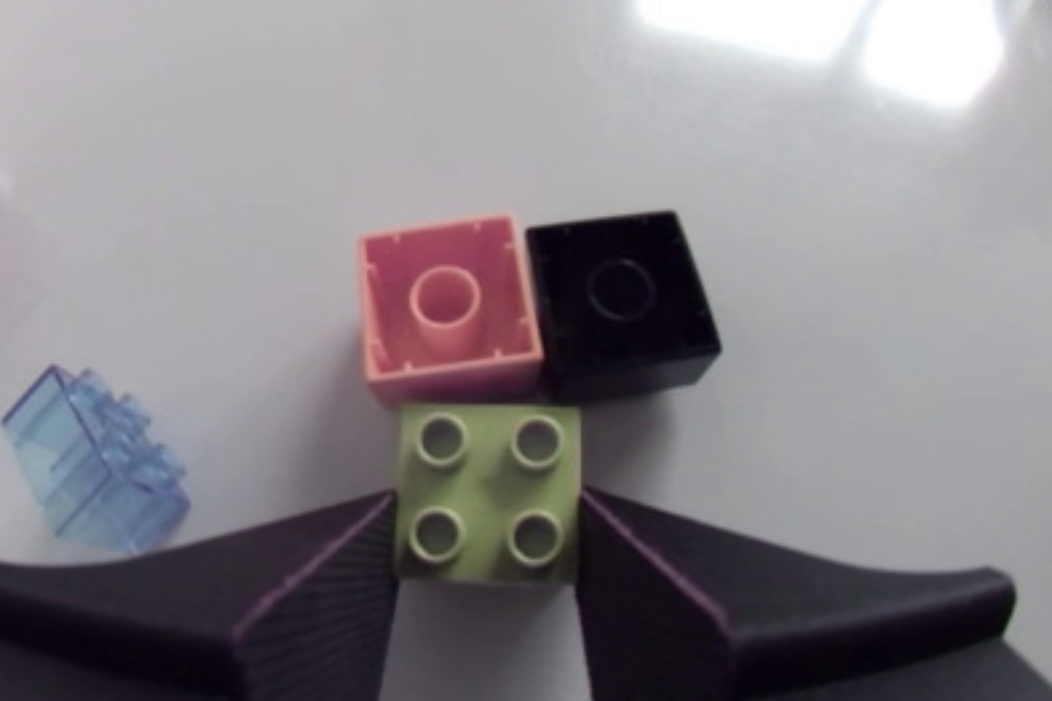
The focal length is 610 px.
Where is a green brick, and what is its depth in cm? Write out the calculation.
Location: (488, 490)
Edge pixels: (487, 405), (487, 584)
Span in pixels = 584 - 405 = 179 px
Real span: about 3.1 cm
Depth = focal length * real span / span in pixels = 610 * 3.1 / 179 = 10.6 cm
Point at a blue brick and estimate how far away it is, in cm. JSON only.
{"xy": [95, 456], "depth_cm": 9.5}
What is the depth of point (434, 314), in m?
0.117
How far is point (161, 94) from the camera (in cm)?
17.2
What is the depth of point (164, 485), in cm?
11.2
